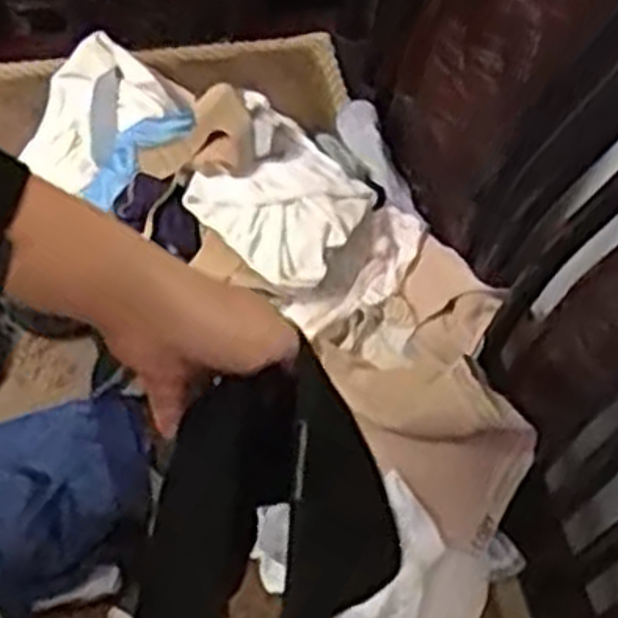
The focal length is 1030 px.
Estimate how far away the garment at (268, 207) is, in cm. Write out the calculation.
Endpoints: (235, 95), (372, 212)
True span ≈ 18.1 cm
Span in pixels = √((372 − 235)² + (212 − 95)²) = 180 px
Distance from the camera = focal length × true span / span in pixels = 1030 × 18.1 / 180 = 103.6 cm
